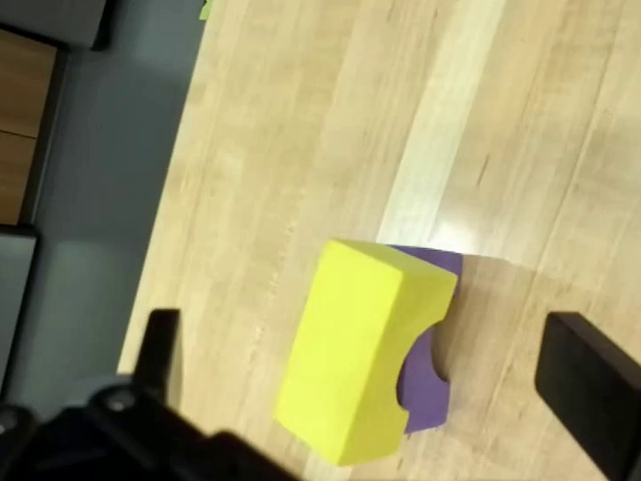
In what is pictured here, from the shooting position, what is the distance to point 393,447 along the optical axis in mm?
262

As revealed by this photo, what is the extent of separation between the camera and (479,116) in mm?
303

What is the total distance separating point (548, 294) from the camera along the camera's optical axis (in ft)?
0.903

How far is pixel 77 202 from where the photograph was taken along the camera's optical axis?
2.462 meters

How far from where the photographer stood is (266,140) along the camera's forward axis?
15.23 inches

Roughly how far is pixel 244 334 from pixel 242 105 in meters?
0.141

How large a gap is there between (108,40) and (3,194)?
70.4 centimetres

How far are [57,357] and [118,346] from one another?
0.431 m

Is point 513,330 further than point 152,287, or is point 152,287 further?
point 152,287

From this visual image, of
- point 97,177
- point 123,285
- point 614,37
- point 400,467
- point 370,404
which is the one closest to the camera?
point 370,404

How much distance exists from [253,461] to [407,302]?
0.498 feet

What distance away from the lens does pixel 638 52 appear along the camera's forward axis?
264 mm

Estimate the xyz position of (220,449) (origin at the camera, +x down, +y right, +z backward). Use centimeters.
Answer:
(3.0, -1.4, -9.1)

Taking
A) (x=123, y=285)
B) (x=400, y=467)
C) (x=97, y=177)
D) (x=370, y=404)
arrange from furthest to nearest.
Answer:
1. (x=97, y=177)
2. (x=123, y=285)
3. (x=400, y=467)
4. (x=370, y=404)

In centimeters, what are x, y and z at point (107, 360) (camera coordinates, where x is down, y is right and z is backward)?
(42.8, -76.1, -224.4)

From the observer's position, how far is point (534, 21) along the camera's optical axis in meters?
0.291

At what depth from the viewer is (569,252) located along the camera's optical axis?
0.893 ft

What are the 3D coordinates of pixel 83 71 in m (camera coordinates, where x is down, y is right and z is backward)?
(-0.671, -0.940, -2.518)

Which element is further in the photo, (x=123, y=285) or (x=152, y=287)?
(x=123, y=285)

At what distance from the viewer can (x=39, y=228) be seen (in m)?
2.640

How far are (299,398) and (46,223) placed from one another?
2.607 meters

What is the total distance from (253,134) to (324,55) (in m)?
0.063

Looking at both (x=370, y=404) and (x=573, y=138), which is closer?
(x=370, y=404)
